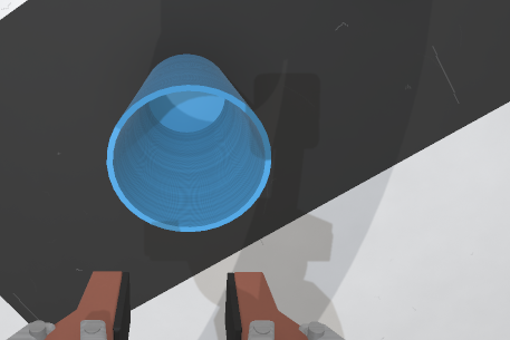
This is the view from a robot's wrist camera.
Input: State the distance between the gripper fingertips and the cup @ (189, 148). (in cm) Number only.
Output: 16.5
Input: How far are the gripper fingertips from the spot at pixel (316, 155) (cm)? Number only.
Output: 21.5
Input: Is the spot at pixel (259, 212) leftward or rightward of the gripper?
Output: right
